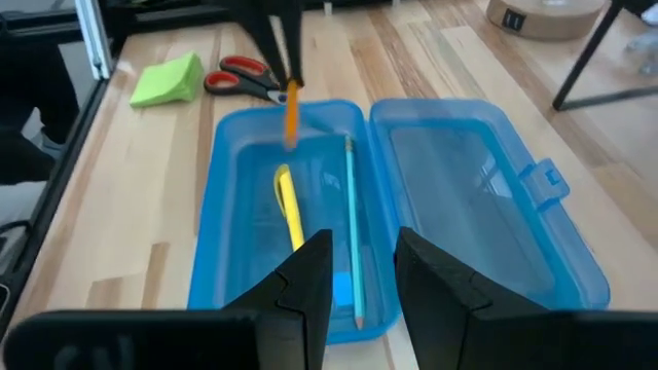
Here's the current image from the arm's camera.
**Question:** how far ahead of the gripper tips is the teal pencil at (353, 226) along its axis
I need it in inches. Just the number.
**Answer:** 6.0

**Question:** Quick one: lateral offset from the jaws to the yellow pencil at (290, 210)? I need it in inches. Just the number. Count right as positive.
**Answer:** -1.9

**Question:** Still short of the yellow pencil at (290, 210) after the jaws advance 10 inches straight ahead?
**Answer:** No

**Question:** am I lined up on the teal pencil at (353, 226) to within 2 inches
**Answer:** No

